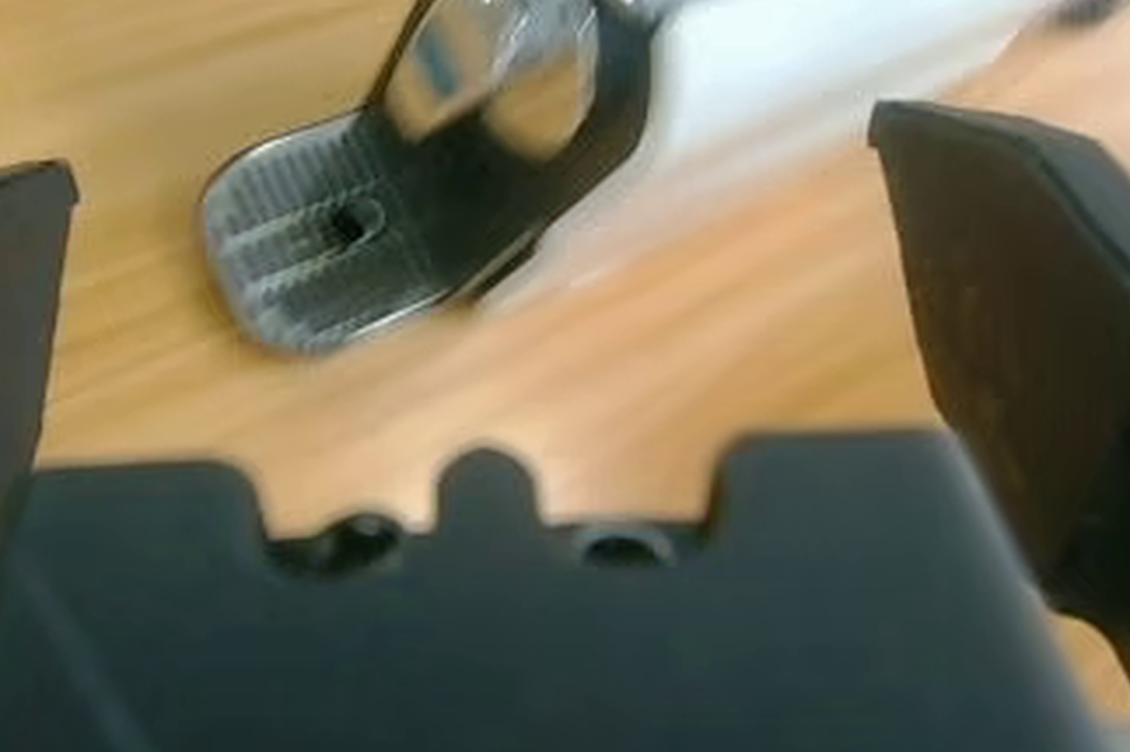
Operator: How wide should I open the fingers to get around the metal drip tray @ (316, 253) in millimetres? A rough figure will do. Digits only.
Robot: 76
